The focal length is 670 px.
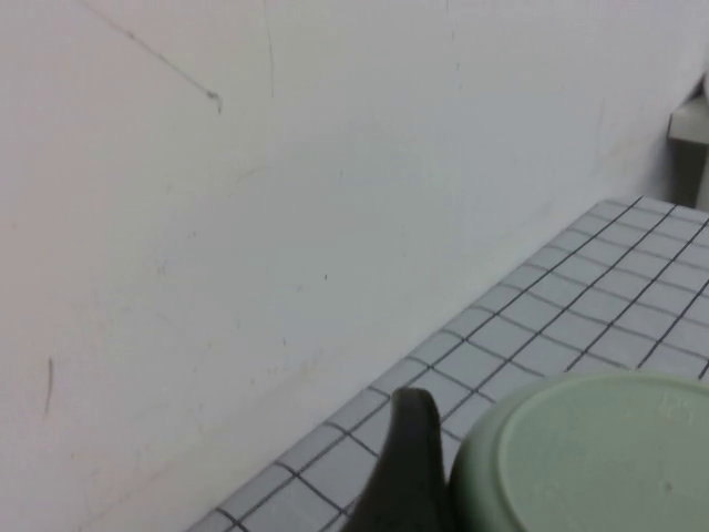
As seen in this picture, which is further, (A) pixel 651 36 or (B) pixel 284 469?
(A) pixel 651 36

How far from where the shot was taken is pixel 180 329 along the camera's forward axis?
40.2 centimetres

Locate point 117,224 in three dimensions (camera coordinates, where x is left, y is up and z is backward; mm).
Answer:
(123, 25, -348)

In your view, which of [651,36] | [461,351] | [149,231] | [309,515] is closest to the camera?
[149,231]

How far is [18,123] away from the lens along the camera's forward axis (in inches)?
11.56

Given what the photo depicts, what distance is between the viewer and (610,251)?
79.2 cm

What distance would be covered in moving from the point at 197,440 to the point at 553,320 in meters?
0.38

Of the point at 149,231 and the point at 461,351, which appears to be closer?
the point at 149,231

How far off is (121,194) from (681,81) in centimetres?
85.6

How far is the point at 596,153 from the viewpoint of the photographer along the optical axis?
0.80 metres

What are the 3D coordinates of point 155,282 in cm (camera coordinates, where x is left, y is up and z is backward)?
(11.3, -0.5, -37.8)

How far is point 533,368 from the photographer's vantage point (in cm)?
59.2

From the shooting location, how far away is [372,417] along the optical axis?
544 mm

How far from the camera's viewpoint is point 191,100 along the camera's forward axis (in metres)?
0.36

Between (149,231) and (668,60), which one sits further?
(668,60)

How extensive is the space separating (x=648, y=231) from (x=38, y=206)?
0.73 meters

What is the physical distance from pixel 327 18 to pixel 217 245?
0.15m

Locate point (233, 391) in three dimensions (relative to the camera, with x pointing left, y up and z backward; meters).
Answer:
(0.084, -0.080, -0.455)

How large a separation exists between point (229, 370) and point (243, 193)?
0.12 metres

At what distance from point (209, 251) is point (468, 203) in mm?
287

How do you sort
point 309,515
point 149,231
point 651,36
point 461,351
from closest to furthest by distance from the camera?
point 149,231 < point 309,515 < point 461,351 < point 651,36

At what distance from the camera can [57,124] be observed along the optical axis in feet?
1.01

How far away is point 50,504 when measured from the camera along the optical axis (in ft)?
1.21
